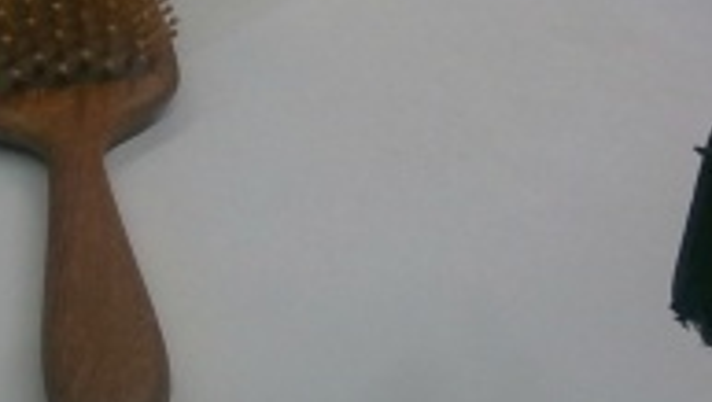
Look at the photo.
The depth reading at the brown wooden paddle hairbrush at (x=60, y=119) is 0.244 m.
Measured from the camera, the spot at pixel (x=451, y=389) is 0.224 m away.
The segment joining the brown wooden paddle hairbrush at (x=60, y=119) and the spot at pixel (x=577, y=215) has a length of 0.170 m.
